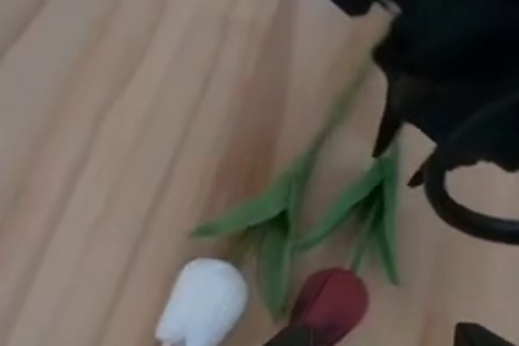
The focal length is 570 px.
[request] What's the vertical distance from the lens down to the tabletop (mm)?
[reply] It's 262 millimetres up.
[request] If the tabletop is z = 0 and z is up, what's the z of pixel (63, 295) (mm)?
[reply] It's 0 millimetres up.
